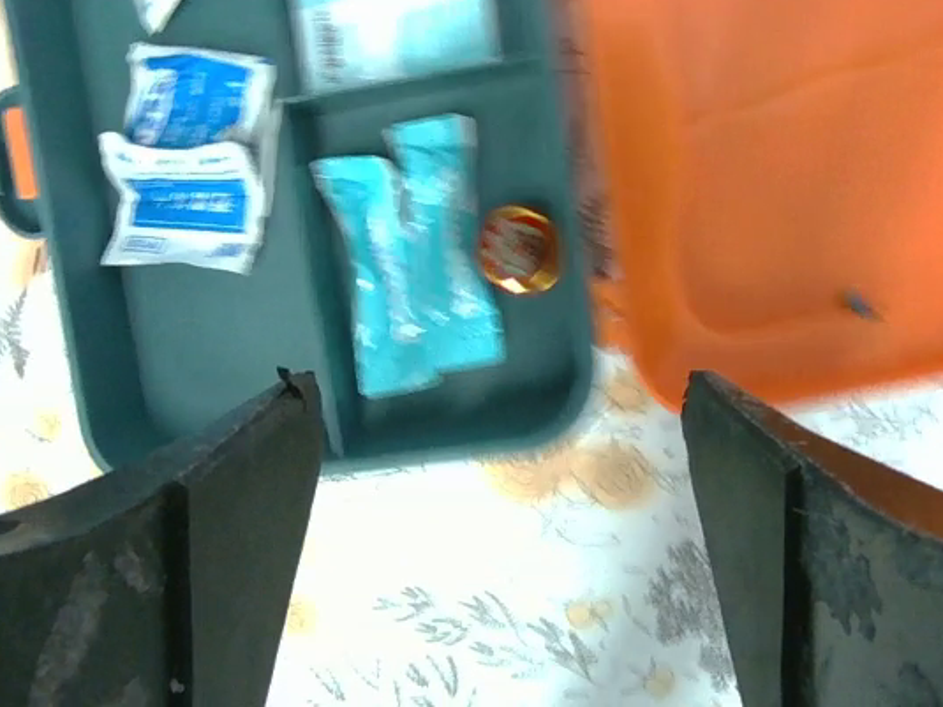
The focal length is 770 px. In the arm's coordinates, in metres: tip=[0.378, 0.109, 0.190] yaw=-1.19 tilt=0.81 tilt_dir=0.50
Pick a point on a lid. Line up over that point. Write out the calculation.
Lid: pixel (843, 14)
Going straight down, the gripper lands at: (541, 329)
Gap right in the picture ≈ 0.115 m
Gap up in the picture ≈ 0.117 m
Picture right, in the arm's axes = (cos(yaw), sin(yaw)) = (cos(-1.19), sin(-1.19)) = (0.372, -0.928)
Picture up, in the arm's axes = (-sin(yaw), cos(yaw)) = (0.928, 0.372)
Move = gap right × picture right + gap up × picture up = 0.115 × (0.372, -0.928) + 0.117 × (0.928, 0.372) = (0.151, -0.063) m
New position = tip + move = (0.378, 0.109) + (0.151, -0.063) = (0.529, 0.046) m
Length of the move = √(0.151² + (-0.063)²) = 0.164 m
Lined up before the move (within 0.02 m)? 0.164 ≥ 0.02, so no
